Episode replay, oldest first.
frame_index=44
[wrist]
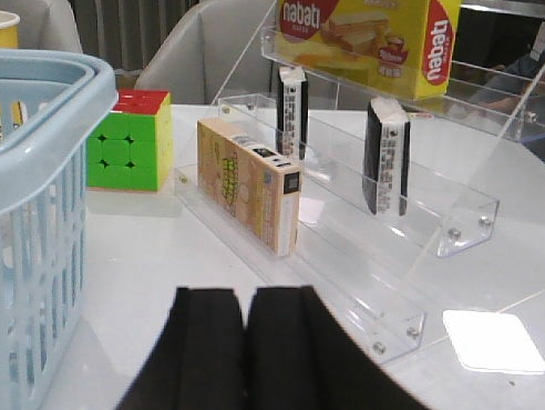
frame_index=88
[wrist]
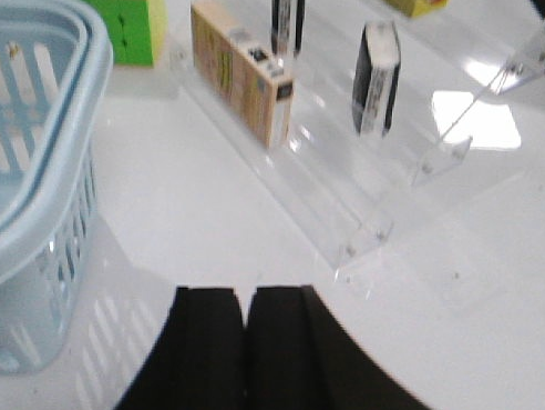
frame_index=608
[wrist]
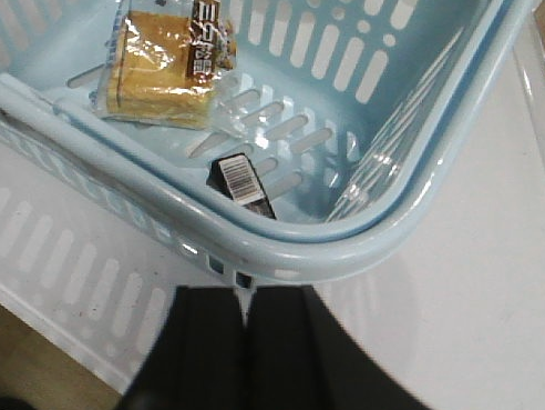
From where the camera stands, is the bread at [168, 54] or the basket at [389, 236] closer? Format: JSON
{"estimate": "basket"}
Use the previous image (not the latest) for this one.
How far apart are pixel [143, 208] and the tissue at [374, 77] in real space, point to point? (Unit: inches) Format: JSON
{"estimate_in": 8.9}
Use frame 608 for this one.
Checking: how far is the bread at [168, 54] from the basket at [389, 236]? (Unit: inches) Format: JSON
{"estimate_in": 9.8}
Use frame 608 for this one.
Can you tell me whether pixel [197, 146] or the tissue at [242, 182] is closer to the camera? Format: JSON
{"estimate": "tissue at [242, 182]"}
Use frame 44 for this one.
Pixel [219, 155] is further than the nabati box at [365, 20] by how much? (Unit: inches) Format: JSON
{"estimate_in": 3.2}
